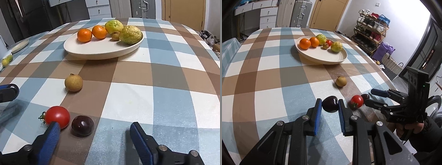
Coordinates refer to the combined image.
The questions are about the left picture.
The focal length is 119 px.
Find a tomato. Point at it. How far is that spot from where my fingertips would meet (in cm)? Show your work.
Where the fingertips would meet: pixel (95, 127), depth ~ 12.9 cm
Tomato: pixel (58, 117), depth ~ 13.3 cm
Forward = object depth - fingertip depth = 13.3 - 12.9 = 0.4 cm
Right of the fingertips ~ -4.4 cm
Down from the fingertips ~ -1.0 cm
Straight-line distance = sqrt(forward**2 + right**2 + down**2) = sqrt(0.4**2 + (-4.4)**2 + (-1.0)**2) = 4.5 cm
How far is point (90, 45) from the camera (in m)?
0.30
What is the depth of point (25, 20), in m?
1.86
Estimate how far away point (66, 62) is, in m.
0.26
